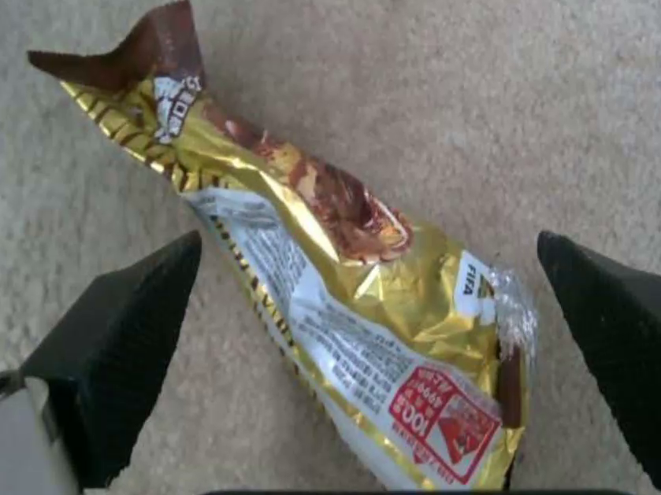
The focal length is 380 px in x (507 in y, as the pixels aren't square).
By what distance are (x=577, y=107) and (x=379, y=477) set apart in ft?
0.456

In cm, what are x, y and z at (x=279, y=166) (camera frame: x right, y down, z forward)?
(-1.7, -2.0, 12.7)

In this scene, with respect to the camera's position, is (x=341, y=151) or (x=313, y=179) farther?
(x=341, y=151)

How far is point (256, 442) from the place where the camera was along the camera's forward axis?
0.519 feet

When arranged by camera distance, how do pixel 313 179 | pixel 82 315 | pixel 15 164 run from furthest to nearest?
1. pixel 15 164
2. pixel 313 179
3. pixel 82 315

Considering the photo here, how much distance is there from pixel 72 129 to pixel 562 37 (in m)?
0.226

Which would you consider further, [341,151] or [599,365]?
[341,151]

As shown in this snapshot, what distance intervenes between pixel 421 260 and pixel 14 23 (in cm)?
21.9

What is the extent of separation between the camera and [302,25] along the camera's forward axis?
176mm

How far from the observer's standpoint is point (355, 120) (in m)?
0.169

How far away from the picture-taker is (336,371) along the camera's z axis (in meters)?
0.137

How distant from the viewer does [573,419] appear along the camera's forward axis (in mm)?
147

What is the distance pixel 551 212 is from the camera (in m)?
0.157

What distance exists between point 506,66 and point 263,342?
0.138 m

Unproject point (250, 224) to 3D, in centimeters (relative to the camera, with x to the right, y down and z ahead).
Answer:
(-3.1, -0.7, 15.0)

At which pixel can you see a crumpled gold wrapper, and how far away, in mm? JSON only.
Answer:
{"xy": [334, 271], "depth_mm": 119}

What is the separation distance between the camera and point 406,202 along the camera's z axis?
0.163 metres

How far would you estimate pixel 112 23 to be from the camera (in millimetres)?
187

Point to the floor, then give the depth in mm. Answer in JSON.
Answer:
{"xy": [507, 75], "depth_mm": 164}
